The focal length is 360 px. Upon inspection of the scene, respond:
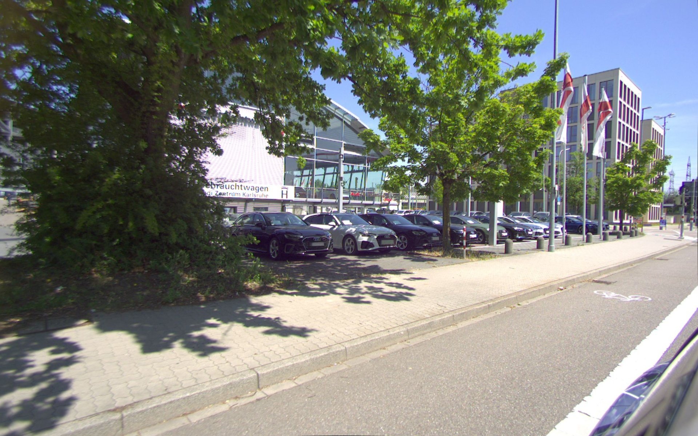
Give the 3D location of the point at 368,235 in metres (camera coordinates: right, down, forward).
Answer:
(0.77, 0.67, 11.44)

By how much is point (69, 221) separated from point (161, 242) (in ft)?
4.25

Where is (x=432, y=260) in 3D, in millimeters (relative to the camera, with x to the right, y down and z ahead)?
(2339, 1195, 9631)

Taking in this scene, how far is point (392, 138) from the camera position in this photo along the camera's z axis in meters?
12.6

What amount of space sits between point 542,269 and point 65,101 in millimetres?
10460

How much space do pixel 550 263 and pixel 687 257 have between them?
8.27 meters

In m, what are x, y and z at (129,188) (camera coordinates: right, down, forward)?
(-3.26, -0.38, 5.48)

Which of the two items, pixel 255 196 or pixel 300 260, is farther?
pixel 255 196

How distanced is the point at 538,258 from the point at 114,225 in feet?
36.2

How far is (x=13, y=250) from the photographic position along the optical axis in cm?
565

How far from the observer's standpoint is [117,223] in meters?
5.55

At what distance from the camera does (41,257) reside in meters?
5.85

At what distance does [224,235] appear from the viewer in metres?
6.79

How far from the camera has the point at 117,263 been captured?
5.52 metres

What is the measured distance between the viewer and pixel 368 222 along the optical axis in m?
13.4

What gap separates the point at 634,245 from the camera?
16.6 metres

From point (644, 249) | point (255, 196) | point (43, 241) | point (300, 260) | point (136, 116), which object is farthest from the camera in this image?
point (255, 196)

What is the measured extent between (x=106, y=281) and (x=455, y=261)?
25.8 ft

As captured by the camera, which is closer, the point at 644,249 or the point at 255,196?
the point at 644,249

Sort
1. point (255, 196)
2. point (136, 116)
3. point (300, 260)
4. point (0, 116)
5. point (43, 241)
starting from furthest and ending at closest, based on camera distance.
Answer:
point (255, 196) > point (300, 260) > point (0, 116) > point (136, 116) > point (43, 241)

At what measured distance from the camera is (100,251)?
18.0 feet

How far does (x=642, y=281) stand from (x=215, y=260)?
369 inches

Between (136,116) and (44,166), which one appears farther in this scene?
(136,116)
